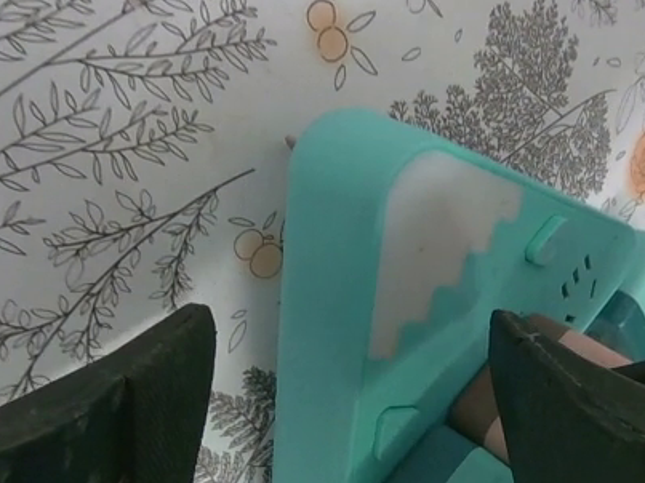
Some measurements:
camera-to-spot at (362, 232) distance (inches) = 5.1
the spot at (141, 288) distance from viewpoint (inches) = 6.1
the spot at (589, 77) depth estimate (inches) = 9.0
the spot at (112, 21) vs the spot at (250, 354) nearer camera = spot at (112, 21)
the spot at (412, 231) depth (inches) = 5.4
